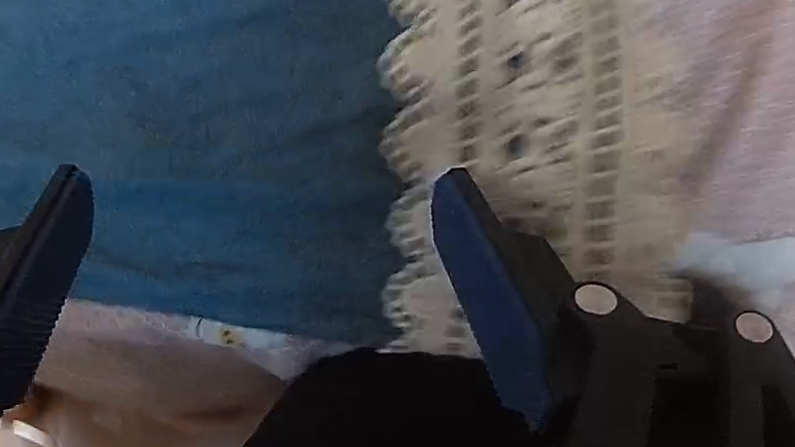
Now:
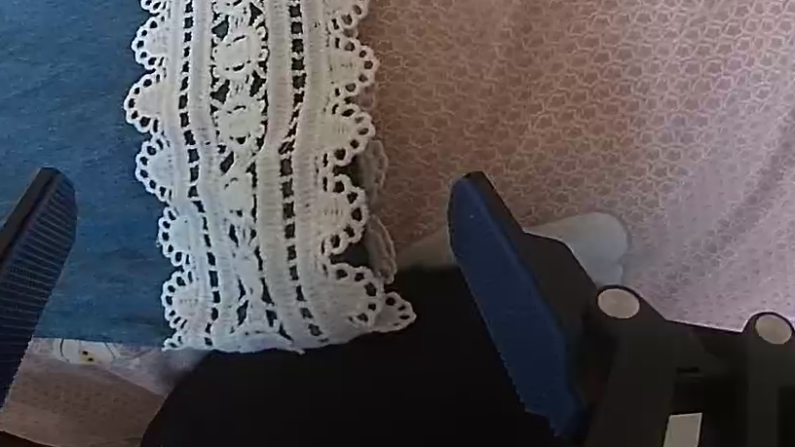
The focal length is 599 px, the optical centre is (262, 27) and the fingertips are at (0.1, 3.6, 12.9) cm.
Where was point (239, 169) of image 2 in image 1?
[541, 156]
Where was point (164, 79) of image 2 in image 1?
[432, 38]
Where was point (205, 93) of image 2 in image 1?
[492, 62]
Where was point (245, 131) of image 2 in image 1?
[547, 114]
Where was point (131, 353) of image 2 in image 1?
[293, 343]
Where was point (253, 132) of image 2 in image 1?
[561, 117]
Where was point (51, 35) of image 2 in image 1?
out of view
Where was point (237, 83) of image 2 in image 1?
[538, 57]
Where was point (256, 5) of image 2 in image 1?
out of view
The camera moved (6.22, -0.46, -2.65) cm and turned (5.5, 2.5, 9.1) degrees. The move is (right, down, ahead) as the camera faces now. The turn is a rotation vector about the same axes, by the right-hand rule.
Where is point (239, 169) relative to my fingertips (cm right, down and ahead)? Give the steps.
Same point in image 1: (541, 156)
Lens distortion: large, but it has little effect on this depth
With the camera's turn undone = (541, 156) rotated by (-5.5, -2.5, -9.1) degrees = (537, 170)
Disparity in x = 537 - 239 = 298 px
Pixels from centre = 537 - 262 = 275 px
Depth = (focal length × move right - pixels from centre × move ahead) / disparity = (599 × 6.22 - 275 × (-2.65)) / 298 = (3725.78 - (-728.75)) / 298 = 4454.53 / 298 = 14.9 cm
Right of the camera = (x - centre x) × depth / focal length = (239 - 262) × 14.9 / 599 = -0.6 cm
Down from the camera = (y - centre y) × depth / focal length = (169 - 27) × 14.9 / 599 = 3.5 cm
Offset = (right, down, depth) - fingertips = (-0.6, 3.5, 14.9) - (0.1, 3.6, 12.9) = (-0.7, -0.1, 2.0) cm
Between the fingers? no
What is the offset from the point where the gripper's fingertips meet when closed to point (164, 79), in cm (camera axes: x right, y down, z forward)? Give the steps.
Same point in image 1: (432, 38)
Lens distortion: small
With the camera's turn undone = (432, 38) rotated by (-5.5, -2.5, -9.1) degrees = (409, 70)
Disparity in x = 409 - 164 = 245 px
Pixels from centre = 409 - 262 = 147 px
Depth = (focal length × move right - pixels from centre × move ahead) / disparity = (599 × 6.22 - 147 × (-2.65)) / 245 = (3725.78 - (-389.55)) / 245 = 4115.33 / 245 = 16.8 cm
Right of the camera = (x - centre x) × depth / focal length = (164 - 262) × 16.8 / 599 = -2.7 cm
Down from the camera = (y - centre y) × depth / focal length = (79 - 27) × 16.8 / 599 = 1.5 cm
Offset = (right, down, depth) - fingertips = (-2.7, 1.5, 16.8) - (0.1, 3.6, 12.9) = (-2.8, -2.1, 3.9) cm
Between the fingers? no
